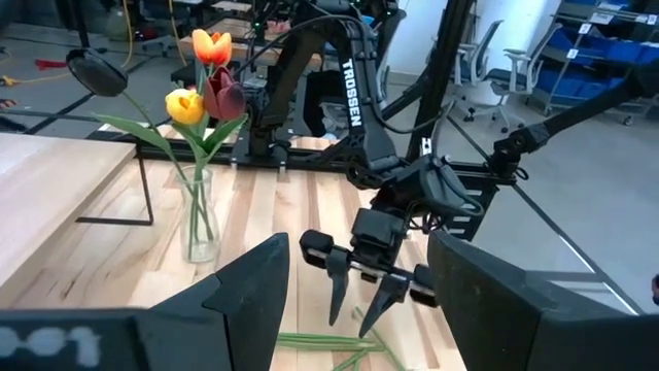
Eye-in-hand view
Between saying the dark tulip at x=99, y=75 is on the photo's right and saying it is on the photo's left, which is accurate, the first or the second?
The second.
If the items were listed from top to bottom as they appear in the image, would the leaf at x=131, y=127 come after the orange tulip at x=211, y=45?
Yes.
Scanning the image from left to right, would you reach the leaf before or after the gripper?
Before.
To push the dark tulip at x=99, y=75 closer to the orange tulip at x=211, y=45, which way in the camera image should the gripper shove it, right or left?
Right.
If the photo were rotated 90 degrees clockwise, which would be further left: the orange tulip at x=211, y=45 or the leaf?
The leaf.
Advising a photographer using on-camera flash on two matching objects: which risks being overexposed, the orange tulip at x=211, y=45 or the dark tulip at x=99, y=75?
The dark tulip.
